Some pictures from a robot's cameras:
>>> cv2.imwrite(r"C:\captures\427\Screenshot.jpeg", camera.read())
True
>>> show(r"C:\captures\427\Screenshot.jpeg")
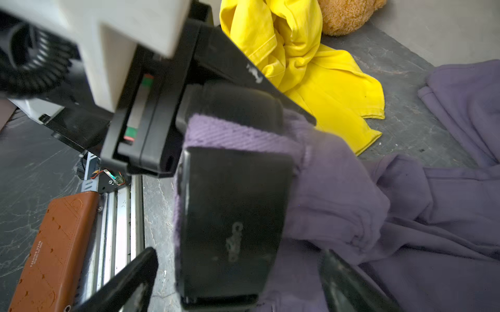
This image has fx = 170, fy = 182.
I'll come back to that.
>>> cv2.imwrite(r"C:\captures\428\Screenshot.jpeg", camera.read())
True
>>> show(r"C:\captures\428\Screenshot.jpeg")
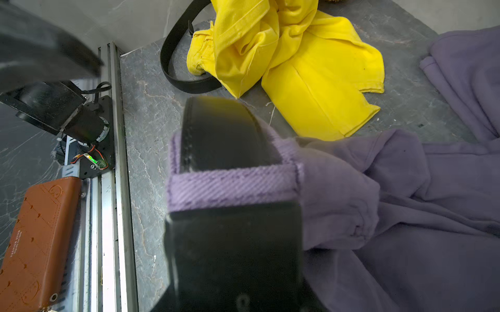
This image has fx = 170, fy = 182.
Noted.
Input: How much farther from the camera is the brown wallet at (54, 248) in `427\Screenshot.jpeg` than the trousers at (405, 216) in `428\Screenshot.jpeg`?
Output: 3.2 inches
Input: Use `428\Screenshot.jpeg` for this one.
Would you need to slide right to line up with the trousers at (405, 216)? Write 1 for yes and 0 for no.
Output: 1
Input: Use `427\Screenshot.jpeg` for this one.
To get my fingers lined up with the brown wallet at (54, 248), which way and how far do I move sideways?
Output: 13.0 inches left
